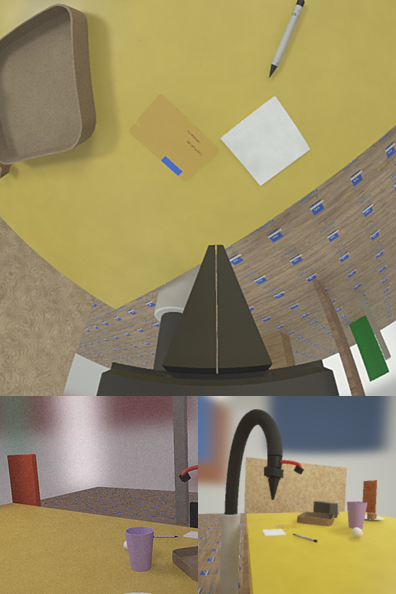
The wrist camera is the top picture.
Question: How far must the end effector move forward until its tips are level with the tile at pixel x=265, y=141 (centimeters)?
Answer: Roughly 11.0 centimeters ahead of the tips.

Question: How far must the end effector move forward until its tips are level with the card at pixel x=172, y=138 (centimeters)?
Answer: Roughly 11.0 centimeters ahead of the tips.

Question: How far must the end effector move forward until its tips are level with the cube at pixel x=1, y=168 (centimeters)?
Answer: Roughly 8.7 centimeters ahead of the tips.

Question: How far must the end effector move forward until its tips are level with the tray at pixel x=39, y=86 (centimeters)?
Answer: Roughly 10.5 centimeters ahead of the tips.

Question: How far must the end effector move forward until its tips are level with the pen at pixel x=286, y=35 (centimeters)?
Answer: Roughly 10.3 centimeters ahead of the tips.

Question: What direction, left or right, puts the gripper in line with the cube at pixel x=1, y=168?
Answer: Left.

